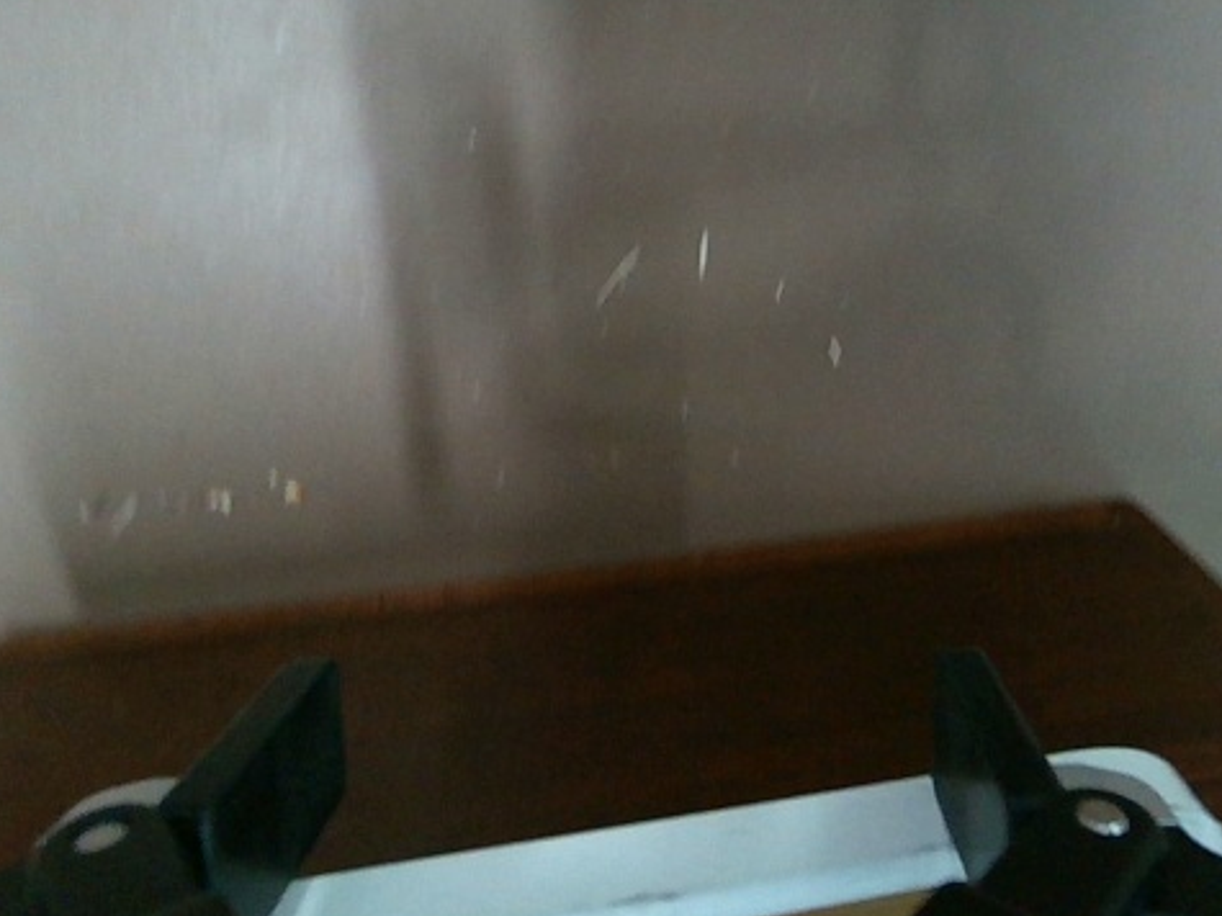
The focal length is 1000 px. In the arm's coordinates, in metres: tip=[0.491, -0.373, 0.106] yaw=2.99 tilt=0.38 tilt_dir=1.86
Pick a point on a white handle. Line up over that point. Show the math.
White handle: at (713, 860)
Going straight down, the gripper lands at: (581, 372)
Gap right in the picture ≈ 0.013 m
Gap up in the picture ≈ -0.048 m
Picture right, in the arm's axes = (cos(yaw), sin(yaw)) = (cos(2.99), sin(2.99)) = (-0.989, 0.151)
Picture up, in the arm's axes = (-sin(yaw), cos(yaw)) = (-0.151, -0.989)
Move = gap right × picture right + gap up × picture up = 0.013 × (-0.989, 0.151) + (-0.048) × (-0.151, -0.989) = (-0.006, 0.049) m
Goal = tip + move = (0.491, -0.373) + (-0.006, 0.049) = (0.485, -0.324) m
Length of the move = √((-0.006)² + 0.049²) = 0.049 m
Already lined up (within 0.02 m)? 0.049 ≥ 0.02, so no
